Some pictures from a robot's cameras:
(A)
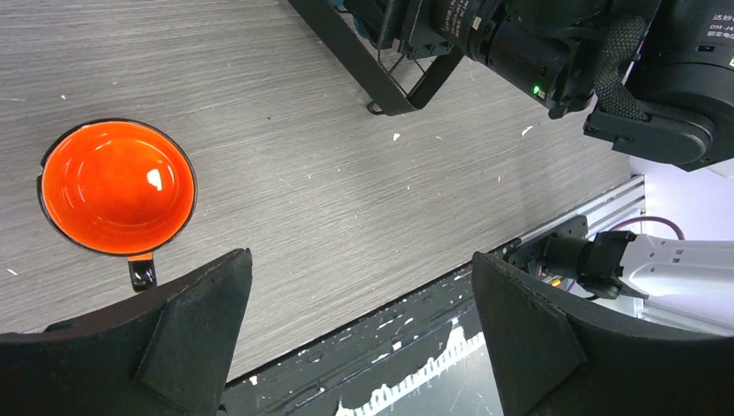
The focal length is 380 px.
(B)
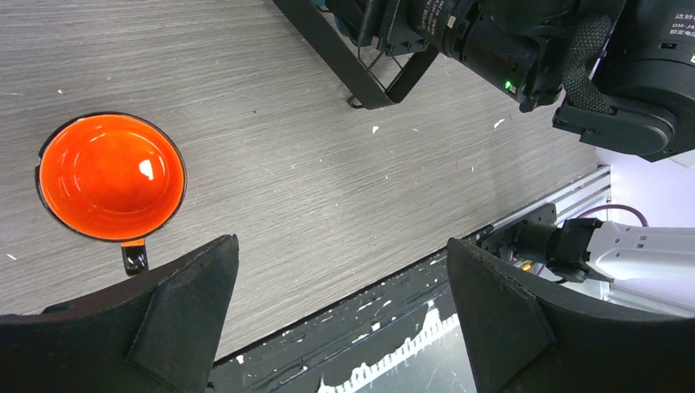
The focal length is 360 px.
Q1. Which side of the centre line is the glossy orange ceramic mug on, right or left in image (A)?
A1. Left

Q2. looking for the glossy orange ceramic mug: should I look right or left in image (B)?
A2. Left

